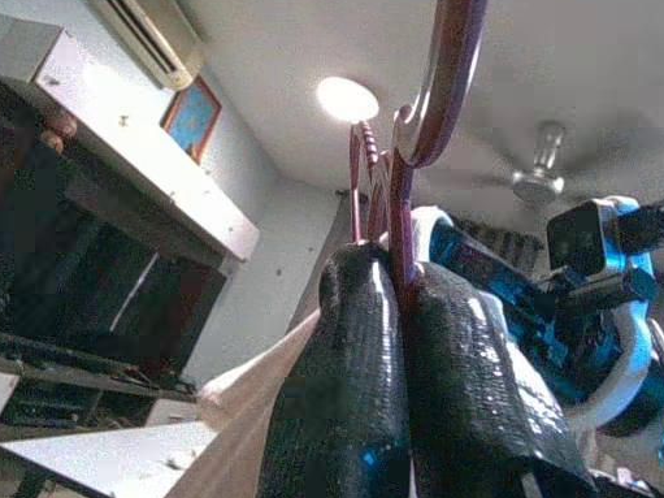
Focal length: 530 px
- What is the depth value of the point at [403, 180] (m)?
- 0.088 metres
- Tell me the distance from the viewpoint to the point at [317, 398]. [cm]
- 6.3 centimetres
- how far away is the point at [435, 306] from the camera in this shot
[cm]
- 7.6 centimetres
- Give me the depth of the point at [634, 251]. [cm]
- 21.4 centimetres
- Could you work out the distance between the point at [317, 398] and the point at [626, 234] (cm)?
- 19.6 centimetres
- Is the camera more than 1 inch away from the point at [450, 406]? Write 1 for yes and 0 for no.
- 1
